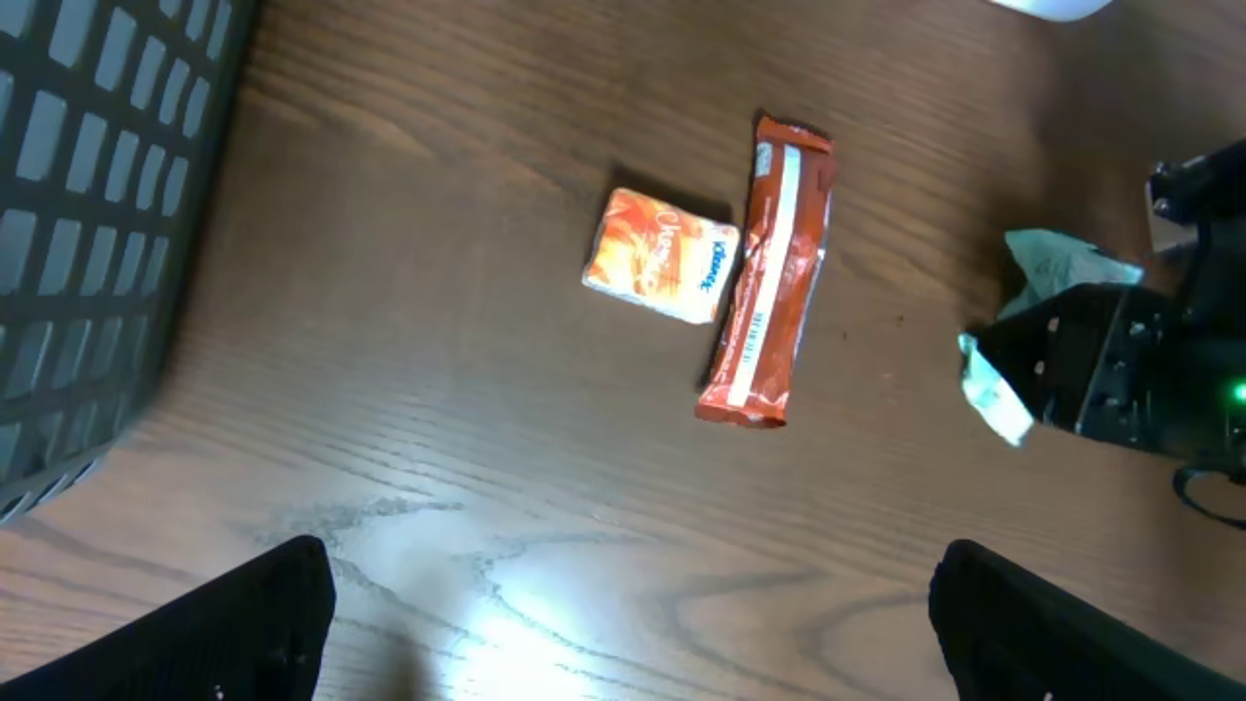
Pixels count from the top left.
If you scanned the image starting at its right edge, which would you reach last, the orange packet seen at x=662, y=254 or the mint-green packet seen at x=1042, y=263?
[1] the orange packet [2] the mint-green packet
[1] the orange packet
If the mint-green packet seen at x=1042, y=263's image x-coordinate (increasing rightward) were mistakenly reported using the bar's, would the value be too large or too small?
[1] too large [2] too small
[2] too small
